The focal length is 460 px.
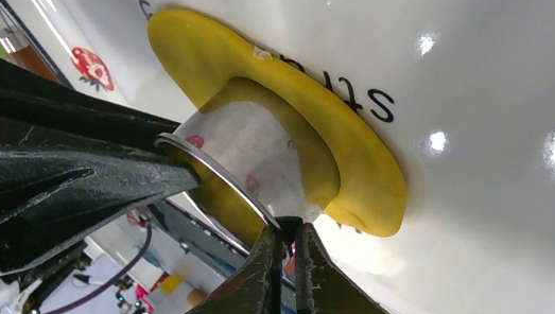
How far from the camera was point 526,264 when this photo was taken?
0.12 meters

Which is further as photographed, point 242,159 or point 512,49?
point 242,159

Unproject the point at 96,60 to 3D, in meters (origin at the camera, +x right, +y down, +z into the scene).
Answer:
(-0.096, -0.051, 0.251)

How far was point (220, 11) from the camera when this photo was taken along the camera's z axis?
13.2cm

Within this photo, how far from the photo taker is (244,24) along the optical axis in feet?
0.42

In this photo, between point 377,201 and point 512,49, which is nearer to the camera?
point 512,49

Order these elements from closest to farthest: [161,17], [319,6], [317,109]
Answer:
[319,6], [317,109], [161,17]

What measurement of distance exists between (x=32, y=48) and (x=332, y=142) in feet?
0.88

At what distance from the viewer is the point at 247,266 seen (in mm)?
105

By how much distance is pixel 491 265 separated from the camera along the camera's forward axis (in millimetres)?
133

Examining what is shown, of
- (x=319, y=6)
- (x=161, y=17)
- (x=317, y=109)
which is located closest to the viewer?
(x=319, y=6)

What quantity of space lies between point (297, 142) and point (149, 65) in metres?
0.09

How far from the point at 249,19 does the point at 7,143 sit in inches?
3.15

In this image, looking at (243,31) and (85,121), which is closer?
(243,31)

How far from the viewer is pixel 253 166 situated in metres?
0.14

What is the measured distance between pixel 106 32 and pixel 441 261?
169mm

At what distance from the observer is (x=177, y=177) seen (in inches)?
6.24

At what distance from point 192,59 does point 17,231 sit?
8.7 centimetres

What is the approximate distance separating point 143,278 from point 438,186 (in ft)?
3.43

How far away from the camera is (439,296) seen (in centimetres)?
17.3

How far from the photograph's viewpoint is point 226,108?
0.14 m

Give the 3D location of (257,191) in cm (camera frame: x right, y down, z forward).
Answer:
(-0.6, 1.0, 13.3)

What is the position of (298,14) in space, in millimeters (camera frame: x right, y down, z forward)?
(5, -34, 110)
